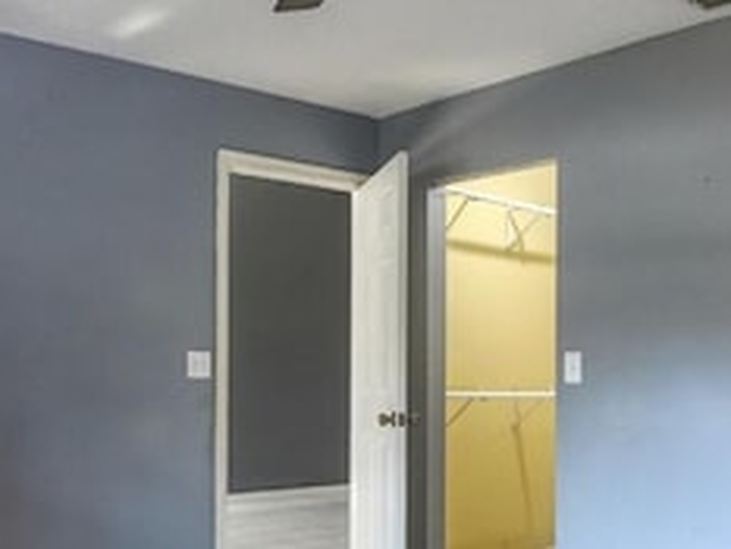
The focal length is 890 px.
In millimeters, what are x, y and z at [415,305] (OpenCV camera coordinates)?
(240, 177, 4529)

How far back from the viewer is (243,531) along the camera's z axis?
595cm

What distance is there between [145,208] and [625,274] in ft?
6.61

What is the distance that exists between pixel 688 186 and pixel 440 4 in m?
1.15

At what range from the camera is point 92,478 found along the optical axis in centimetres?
359

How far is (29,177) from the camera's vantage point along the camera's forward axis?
355 centimetres

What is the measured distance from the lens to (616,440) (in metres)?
3.58

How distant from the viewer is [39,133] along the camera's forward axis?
11.8ft

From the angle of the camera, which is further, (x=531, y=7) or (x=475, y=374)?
(x=475, y=374)

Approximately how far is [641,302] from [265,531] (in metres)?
3.45

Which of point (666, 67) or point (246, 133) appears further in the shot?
point (246, 133)

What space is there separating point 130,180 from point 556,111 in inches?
72.5

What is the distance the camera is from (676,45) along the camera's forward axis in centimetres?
356

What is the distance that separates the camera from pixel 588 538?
364cm

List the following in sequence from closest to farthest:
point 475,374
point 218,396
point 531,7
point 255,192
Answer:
point 531,7, point 218,396, point 475,374, point 255,192

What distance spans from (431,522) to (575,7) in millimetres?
2441

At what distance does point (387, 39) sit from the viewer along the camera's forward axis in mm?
3573

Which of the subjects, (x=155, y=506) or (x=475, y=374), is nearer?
(x=155, y=506)

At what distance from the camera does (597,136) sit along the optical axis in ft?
12.4

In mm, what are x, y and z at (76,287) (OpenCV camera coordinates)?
(-1198, 64, 3639)

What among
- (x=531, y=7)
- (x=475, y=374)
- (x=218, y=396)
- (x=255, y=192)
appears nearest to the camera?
(x=531, y=7)

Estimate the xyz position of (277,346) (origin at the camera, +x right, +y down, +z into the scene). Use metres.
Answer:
(-0.72, 0.60, 7.07)

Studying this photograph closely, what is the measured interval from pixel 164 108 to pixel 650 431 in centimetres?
243
